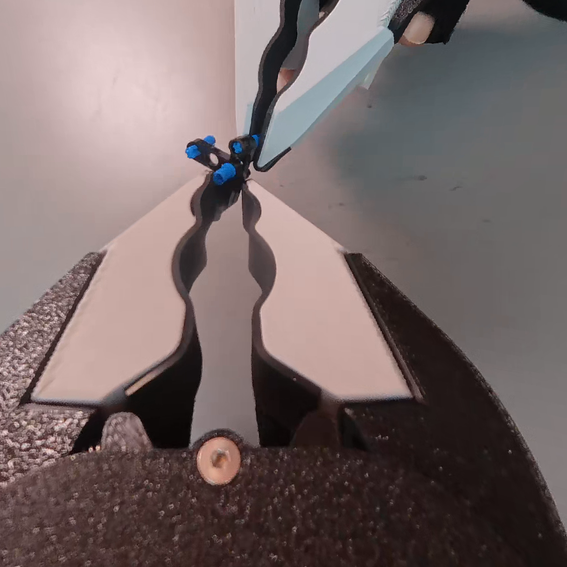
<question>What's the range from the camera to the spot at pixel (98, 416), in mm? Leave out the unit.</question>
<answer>63</answer>
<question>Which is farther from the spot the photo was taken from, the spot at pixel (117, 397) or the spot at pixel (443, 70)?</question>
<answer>spot at pixel (443, 70)</answer>
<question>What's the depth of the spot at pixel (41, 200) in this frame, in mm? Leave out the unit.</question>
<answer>194</answer>
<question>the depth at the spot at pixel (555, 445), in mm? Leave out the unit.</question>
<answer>170</answer>
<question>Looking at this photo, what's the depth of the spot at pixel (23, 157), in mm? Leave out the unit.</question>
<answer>201</answer>
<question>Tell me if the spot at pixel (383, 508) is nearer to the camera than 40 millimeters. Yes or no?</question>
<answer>No</answer>
